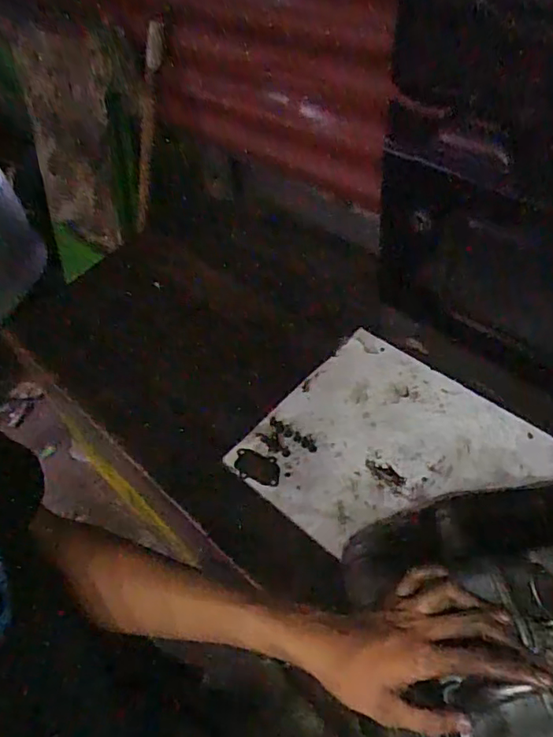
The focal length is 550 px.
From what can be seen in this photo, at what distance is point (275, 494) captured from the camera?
803 mm

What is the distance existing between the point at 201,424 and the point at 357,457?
248 mm

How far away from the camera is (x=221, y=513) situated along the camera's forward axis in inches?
31.69

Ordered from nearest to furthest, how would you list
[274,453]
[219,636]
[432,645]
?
1. [432,645]
2. [219,636]
3. [274,453]

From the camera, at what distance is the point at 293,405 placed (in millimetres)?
872

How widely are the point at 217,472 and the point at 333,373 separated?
0.248m

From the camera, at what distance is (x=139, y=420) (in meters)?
0.854

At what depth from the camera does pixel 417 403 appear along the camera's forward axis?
2.867 feet

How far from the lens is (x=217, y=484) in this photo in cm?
82.6

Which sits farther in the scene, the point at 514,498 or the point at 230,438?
the point at 230,438

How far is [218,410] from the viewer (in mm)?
867

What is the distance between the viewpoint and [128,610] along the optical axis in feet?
1.425

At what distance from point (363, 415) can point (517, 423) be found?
0.234m

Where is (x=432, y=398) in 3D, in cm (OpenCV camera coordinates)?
(25.1, 4.7, 87.7)

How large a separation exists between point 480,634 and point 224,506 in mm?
474

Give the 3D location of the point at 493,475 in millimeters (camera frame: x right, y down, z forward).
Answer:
(313, 155, 787)

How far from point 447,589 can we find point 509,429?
477 mm

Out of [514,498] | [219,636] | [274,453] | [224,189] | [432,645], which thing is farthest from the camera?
[274,453]

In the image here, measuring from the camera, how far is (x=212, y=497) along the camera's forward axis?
0.817m

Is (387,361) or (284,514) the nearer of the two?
(284,514)

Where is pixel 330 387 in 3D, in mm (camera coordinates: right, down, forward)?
(89, 32, 897)

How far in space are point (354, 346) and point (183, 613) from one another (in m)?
0.586

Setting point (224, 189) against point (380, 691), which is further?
point (224, 189)
